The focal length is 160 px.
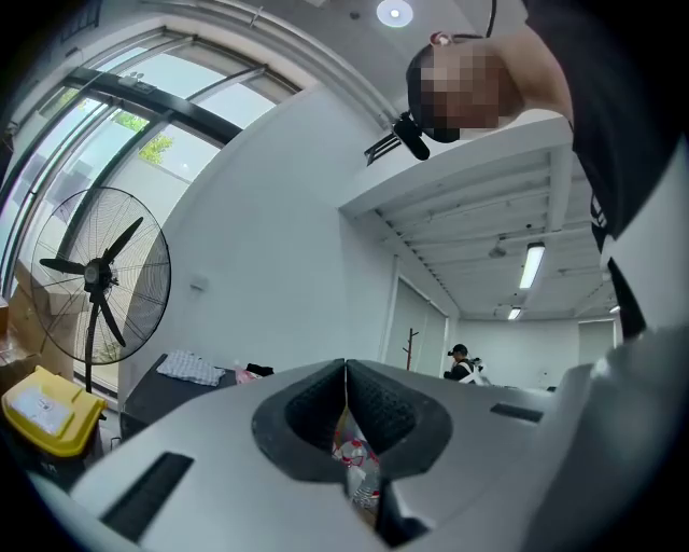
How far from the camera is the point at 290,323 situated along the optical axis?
4.493 ft

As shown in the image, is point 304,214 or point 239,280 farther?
point 304,214

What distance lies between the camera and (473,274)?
9.750ft

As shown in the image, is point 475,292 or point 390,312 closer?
point 390,312

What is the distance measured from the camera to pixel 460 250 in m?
2.45

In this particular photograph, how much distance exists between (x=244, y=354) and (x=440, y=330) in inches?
196.71

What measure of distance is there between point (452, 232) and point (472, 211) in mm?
483

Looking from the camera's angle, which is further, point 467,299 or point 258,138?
point 467,299

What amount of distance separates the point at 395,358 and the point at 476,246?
2.35 m

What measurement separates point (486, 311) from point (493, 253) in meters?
4.61

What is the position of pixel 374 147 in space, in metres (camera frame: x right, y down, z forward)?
(0.481, -2.159, 2.282)

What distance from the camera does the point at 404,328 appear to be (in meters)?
2.88

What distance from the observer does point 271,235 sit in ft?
4.40

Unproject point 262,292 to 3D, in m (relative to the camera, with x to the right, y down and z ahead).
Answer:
(-0.682, 0.137, 1.244)

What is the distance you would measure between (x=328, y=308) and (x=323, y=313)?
7.9 cm

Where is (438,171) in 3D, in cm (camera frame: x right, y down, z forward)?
(75.4, -84.2, 107.6)

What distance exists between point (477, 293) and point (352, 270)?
12.950ft

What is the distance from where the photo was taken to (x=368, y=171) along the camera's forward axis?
5.362ft

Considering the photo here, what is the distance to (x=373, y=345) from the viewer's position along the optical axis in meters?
2.07

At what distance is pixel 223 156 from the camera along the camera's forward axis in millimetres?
1054

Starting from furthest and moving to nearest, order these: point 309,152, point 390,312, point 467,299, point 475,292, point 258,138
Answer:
point 467,299, point 475,292, point 390,312, point 309,152, point 258,138

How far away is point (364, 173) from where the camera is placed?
1.70 m

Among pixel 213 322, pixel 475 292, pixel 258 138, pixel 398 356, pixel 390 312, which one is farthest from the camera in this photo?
pixel 475 292
